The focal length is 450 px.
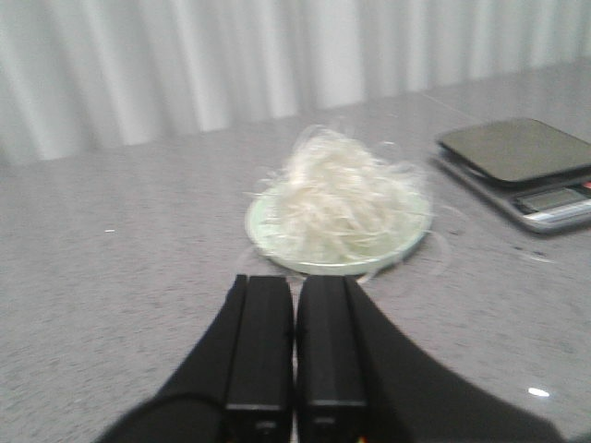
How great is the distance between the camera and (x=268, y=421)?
0.072 m

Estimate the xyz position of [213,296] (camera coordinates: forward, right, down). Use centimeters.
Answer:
(40.2, -7.3, 8.5)

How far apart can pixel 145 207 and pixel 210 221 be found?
0.104 meters

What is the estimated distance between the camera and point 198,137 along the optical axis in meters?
0.772

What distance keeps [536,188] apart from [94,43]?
0.631 meters

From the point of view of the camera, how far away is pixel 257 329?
9.1 centimetres

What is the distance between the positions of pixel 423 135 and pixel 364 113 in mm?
146

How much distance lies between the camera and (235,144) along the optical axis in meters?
0.723

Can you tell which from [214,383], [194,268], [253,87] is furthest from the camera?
[253,87]

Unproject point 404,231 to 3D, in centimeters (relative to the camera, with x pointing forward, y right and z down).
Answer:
(40.9, 9.8, 2.7)

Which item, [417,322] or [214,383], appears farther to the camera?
[417,322]

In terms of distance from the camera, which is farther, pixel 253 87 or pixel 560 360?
pixel 253 87

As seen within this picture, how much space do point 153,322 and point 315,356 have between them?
33.0 centimetres

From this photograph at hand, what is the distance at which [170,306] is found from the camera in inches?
15.65

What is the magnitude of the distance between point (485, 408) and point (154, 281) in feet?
1.326

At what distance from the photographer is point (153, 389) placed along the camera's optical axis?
12.69 inches

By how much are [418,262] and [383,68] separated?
20.92 inches

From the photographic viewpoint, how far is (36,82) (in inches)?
27.13

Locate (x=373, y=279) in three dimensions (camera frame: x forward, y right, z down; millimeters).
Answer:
(400, 68, 69)

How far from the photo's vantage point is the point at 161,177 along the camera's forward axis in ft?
2.108

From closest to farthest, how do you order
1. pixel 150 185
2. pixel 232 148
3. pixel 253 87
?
pixel 150 185
pixel 232 148
pixel 253 87

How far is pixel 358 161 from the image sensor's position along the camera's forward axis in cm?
42.9
